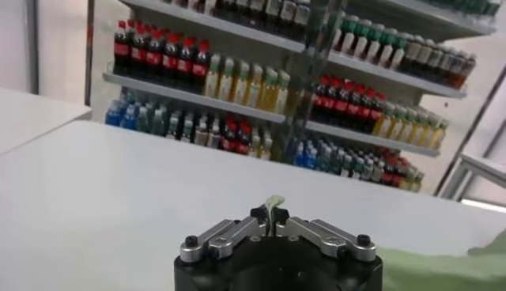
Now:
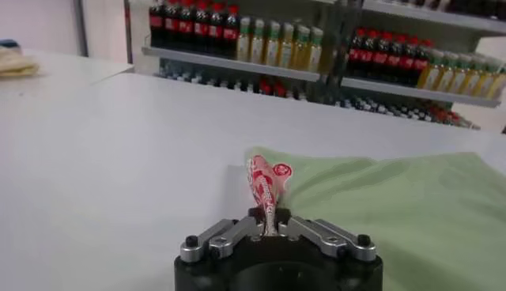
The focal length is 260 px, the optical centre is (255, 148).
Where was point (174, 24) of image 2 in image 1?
[141, 55]
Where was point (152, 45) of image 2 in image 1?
[114, 72]
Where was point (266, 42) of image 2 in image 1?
[235, 81]
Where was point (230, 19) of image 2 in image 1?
[200, 55]
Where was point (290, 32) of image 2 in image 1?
[259, 74]
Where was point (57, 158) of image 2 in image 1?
out of view
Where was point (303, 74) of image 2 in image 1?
[269, 115]
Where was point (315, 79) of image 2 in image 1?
[281, 120]
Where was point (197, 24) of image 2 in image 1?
[165, 57]
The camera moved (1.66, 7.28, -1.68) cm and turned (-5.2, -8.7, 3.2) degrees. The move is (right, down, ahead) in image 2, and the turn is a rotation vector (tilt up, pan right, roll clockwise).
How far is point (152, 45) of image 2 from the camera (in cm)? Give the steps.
In image 1: (114, 72)
Lens distortion: small
Without the rotation = (114, 72) rotated by (5.2, 8.7, -3.2) degrees = (154, 59)
Parallax in y = 59 - 45 = 14 px
Pixels from centre = 59 - 148 = -89 px
Depth = (focal length * move down - pixels from centre * move ahead) / parallax = (260 * 7.28 - (-89) * (-1.68)) / 14 = (1892.8 - 149.52) / 14 = 1743.28 / 14 = 124.5 cm
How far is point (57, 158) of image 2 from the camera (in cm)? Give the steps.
In image 1: out of view, so can't triangulate
Depth by eye ≈ 26.1 cm
